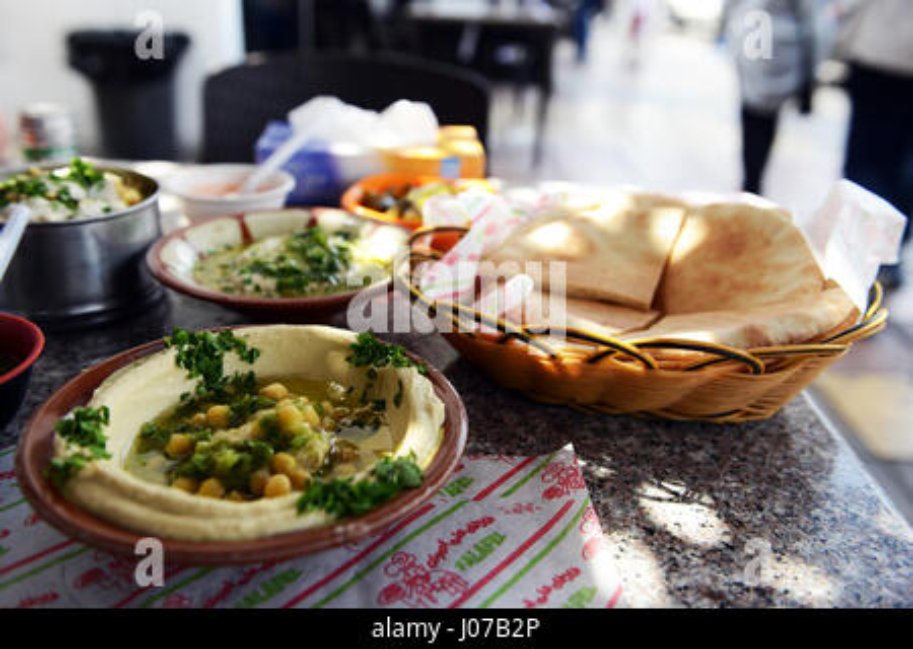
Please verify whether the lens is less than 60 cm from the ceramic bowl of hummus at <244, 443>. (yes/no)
Yes.
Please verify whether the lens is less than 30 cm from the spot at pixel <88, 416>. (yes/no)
No.
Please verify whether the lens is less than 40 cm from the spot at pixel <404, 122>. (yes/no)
No.
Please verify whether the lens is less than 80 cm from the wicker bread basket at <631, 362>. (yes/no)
Yes.
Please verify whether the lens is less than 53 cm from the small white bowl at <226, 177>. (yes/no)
No.
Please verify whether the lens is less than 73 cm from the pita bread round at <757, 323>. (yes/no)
Yes.
